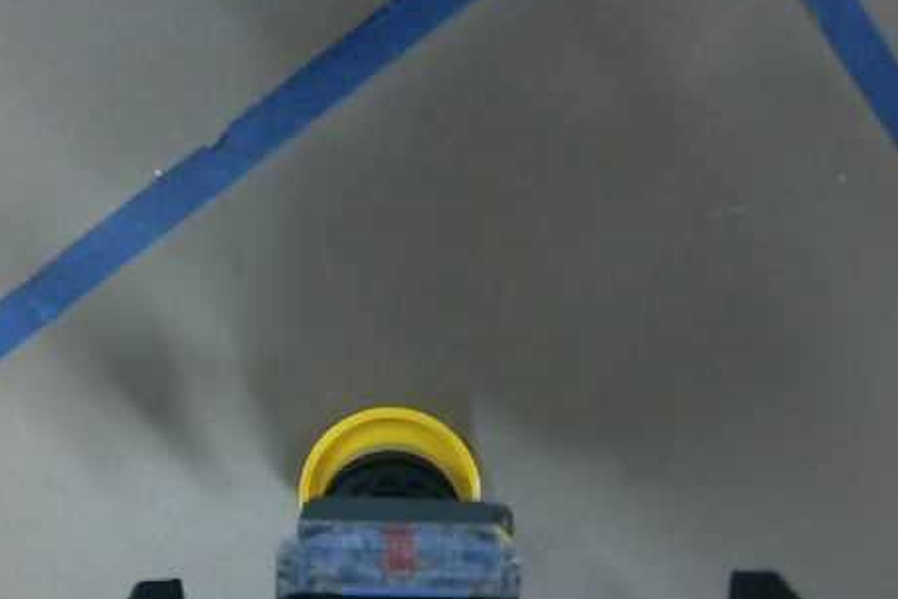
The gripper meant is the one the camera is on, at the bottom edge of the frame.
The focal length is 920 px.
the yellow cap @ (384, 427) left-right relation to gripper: left
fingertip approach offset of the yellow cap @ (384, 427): 3.8cm
